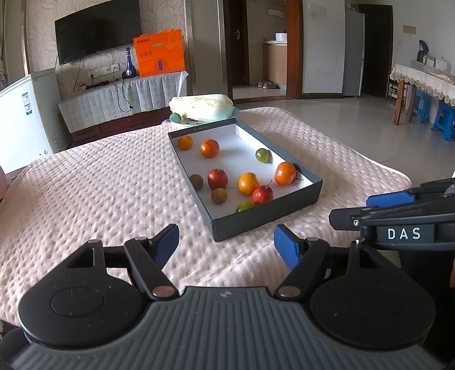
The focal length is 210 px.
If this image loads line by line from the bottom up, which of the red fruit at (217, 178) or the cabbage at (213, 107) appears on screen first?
The red fruit.

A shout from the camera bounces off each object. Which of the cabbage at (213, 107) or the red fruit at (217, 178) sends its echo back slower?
The cabbage.

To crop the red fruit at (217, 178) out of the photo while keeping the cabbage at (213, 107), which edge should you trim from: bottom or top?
Bottom.

